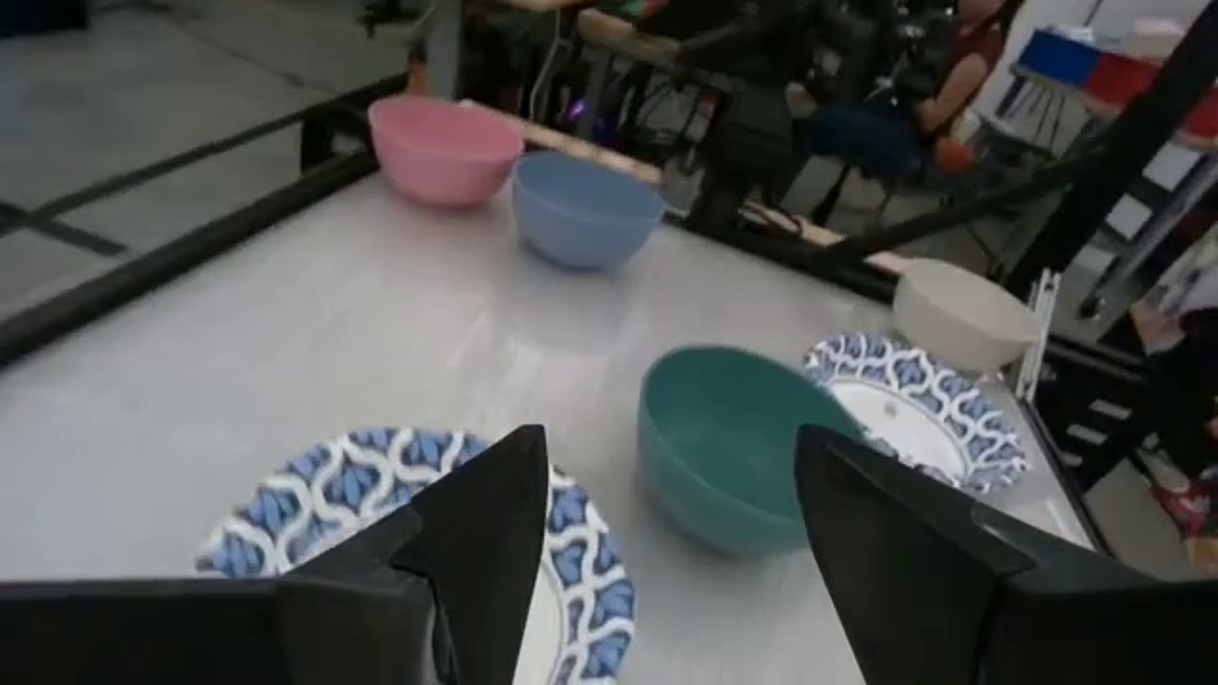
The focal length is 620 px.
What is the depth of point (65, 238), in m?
1.608
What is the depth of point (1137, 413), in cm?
80.1
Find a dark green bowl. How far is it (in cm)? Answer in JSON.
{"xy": [726, 402], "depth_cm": 45.4}
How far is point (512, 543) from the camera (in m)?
0.083
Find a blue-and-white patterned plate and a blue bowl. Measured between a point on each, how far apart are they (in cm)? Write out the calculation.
Blue-and-white patterned plate: at (923, 410), depth ≈ 59.6 cm
Blue bowl: at (577, 234), depth ≈ 58.2 cm
Difference across the image ≈ 37.4 cm
Depth difference = 59.6 - 58.2 = 1.4 cm
Distance = sqrt(difference across the image^2 + depth difference^2) = sqrt(37.4^2 + 1.4^2) = 37.4 cm
